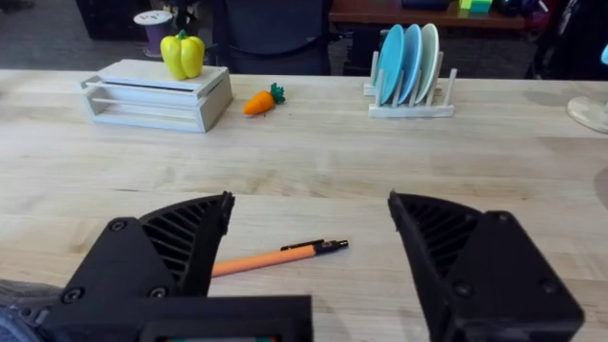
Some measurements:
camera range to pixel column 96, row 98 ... 0.520 meters
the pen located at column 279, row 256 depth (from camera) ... 0.329 meters
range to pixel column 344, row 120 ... 0.522 meters
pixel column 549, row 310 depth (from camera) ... 0.099 meters
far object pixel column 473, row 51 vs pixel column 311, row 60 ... pixel column 473, row 51
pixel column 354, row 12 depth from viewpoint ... 1.316 meters
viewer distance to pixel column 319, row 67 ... 1.478 meters
